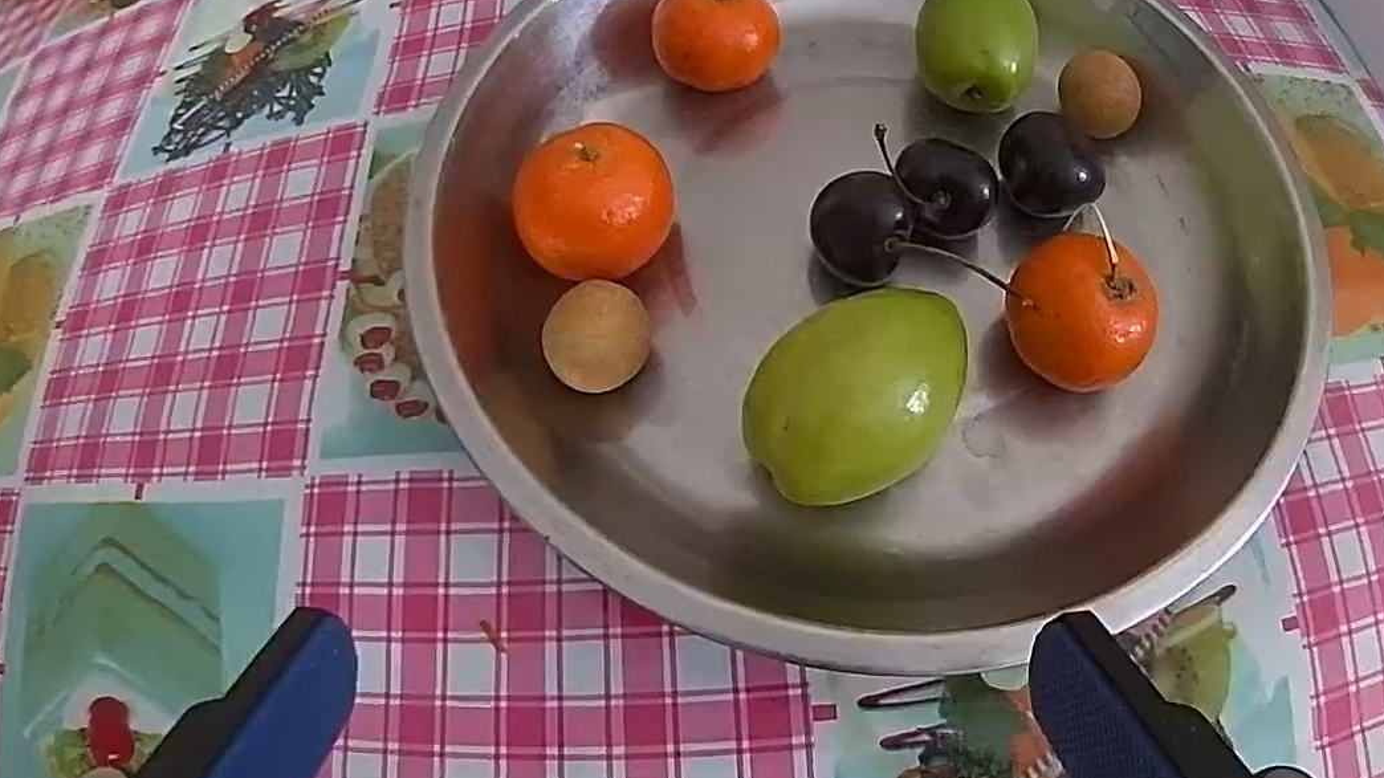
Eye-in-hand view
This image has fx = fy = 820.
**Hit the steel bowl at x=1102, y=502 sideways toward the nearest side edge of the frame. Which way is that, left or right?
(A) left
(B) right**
B

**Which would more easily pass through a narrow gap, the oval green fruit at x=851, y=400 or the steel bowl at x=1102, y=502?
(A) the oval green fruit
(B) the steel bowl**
A

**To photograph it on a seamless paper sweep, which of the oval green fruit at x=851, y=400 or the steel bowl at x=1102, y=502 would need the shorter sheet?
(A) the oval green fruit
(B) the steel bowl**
A

